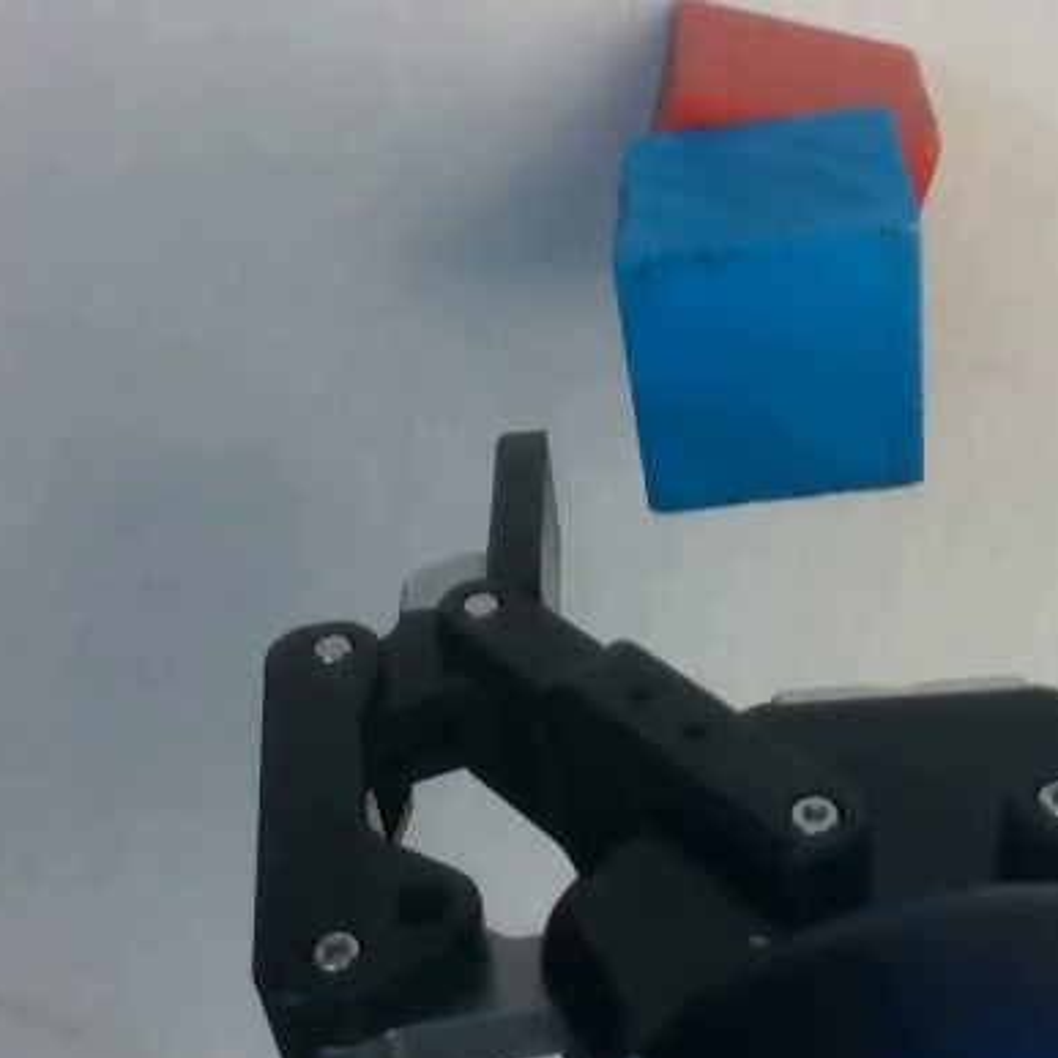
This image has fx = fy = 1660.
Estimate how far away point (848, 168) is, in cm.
26.0
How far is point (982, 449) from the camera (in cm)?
40.2
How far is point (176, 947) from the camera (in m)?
0.525
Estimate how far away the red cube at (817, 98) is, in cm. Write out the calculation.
True span: about 5.2 cm
Endpoints: (668, 56), (939, 134)
Apparent span = sqrt((939 - 668)^2 + (134 - 56)^2) = 282 px
Distance from the camera = focal length * true span / apparent span = 1660 * 5.2 / 282 = 30.6 cm
